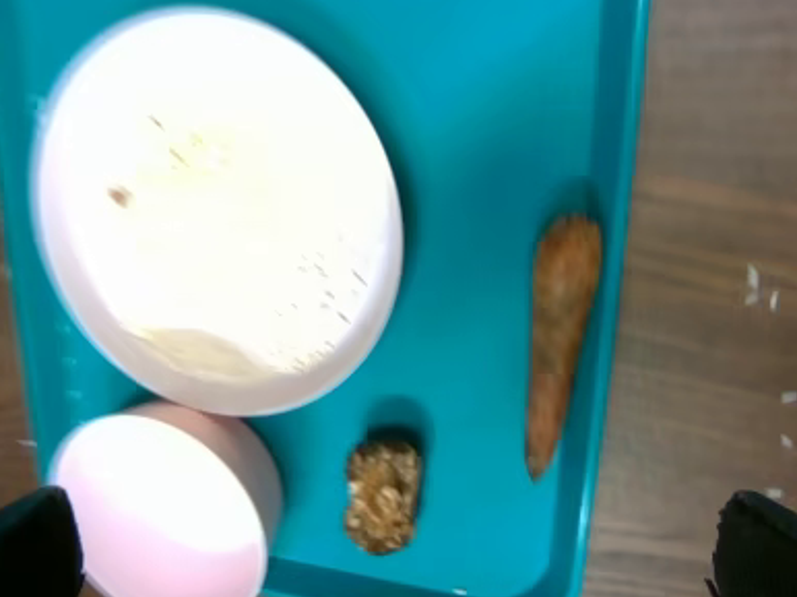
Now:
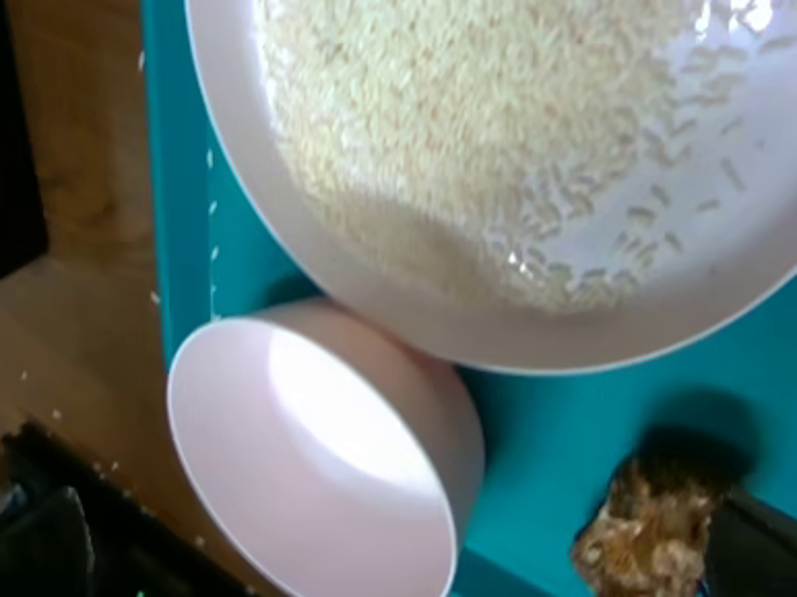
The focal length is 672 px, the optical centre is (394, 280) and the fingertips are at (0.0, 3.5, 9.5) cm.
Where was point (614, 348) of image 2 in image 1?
[326, 379]
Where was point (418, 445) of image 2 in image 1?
[230, 469]
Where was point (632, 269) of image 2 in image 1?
[328, 338]
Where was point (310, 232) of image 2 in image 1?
[142, 359]
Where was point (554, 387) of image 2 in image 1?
[310, 422]
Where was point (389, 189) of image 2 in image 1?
[187, 323]
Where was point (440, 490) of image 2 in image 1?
[248, 499]
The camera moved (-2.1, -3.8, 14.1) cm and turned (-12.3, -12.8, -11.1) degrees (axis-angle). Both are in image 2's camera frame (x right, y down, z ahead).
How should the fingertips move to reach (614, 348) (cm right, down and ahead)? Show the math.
In image 1: (326, 379)
Lens distortion: small
With the camera's turn undone = (326, 379) rotated by (12.3, 12.8, 11.1) degrees = (473, 234)
Parallax in x = 473 - 614 = -141 px
Pixels from centre = 473 - 394 = 79 px
Depth = (focal length * move right - pixels from centre * move ahead) / parallax = (672 * (-2.1) - 79 * 14.1) / (-141) = (-1411.2 - 1113.9) / (-141) = -2525.1 / (-141) = 17.9 cm
Right of the camera = (x - centre x) * depth / focal length = (614 - 394) * 17.9 / 672 = 5.9 cm
Down from the camera = (y - centre y) * depth / focal length = (348 - 280) * 17.9 / 672 = 1.8 cm
Offset = (right, down, depth) - fingertips = (5.9, 1.8, 17.9) - (0.0, 3.5, 9.5) = (5.9, -1.7, 8.4) cm
Between the fingers? no
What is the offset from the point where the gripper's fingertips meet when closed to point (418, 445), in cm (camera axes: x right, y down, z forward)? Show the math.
In image 1: (230, 469)
Lens distortion: small
With the camera's turn undone = (230, 469) rotated by (12.3, 12.8, 11.1) degrees = (368, 298)
Parallax in y = 298 - 445 = -147 px
Pixels from centre = 298 - 280 = 18 px
Depth = (focal length * move down - pixels from centre * move ahead) / parallax = (672 * (-3.8) - 18 * 14.1) / (-147) = (-2553.6 - 253.8) / (-147) = -2807.4 / (-147) = 19.1 cm
Right of the camera = (x - centre x) * depth / focal length = (418 - 394) * 19.1 / 672 = 0.7 cm
Down from the camera = (y - centre y) * depth / focal length = (445 - 280) * 19.1 / 672 = 4.7 cm
Offset = (right, down, depth) - fingertips = (0.7, 4.7, 19.1) - (0.0, 3.5, 9.5) = (0.7, 1.2, 9.6) cm
Between the fingers? no
